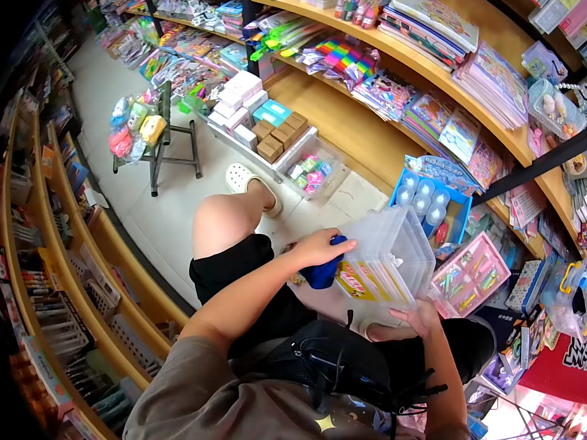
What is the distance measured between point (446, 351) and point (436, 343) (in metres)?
0.03

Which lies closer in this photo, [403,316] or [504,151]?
[403,316]

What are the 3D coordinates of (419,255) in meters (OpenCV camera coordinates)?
(0.318, 0.093, 0.531)

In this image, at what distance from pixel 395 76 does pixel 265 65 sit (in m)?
0.62

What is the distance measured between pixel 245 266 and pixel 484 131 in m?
0.77

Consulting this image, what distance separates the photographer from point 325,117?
873mm

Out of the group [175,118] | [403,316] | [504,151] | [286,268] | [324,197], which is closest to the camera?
[286,268]

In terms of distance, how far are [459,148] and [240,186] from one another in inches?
27.85

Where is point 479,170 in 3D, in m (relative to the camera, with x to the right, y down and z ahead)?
(0.495, -0.138, 0.479)

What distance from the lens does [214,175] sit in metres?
0.94

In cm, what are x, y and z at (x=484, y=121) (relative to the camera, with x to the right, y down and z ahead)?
(41.5, -22.7, 36.2)

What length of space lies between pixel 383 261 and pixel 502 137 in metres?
0.41

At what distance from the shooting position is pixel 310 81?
0.90 meters

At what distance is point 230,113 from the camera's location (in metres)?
0.79

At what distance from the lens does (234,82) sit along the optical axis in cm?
75.9

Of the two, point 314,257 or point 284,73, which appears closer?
point 314,257

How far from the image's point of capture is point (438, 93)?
52.9cm

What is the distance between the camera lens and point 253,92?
783 mm

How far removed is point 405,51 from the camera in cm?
37.6

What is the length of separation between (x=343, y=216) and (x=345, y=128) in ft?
1.14

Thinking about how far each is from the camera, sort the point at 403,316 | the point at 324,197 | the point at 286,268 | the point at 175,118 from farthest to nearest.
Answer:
the point at 175,118
the point at 324,197
the point at 403,316
the point at 286,268

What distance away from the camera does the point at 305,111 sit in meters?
0.89
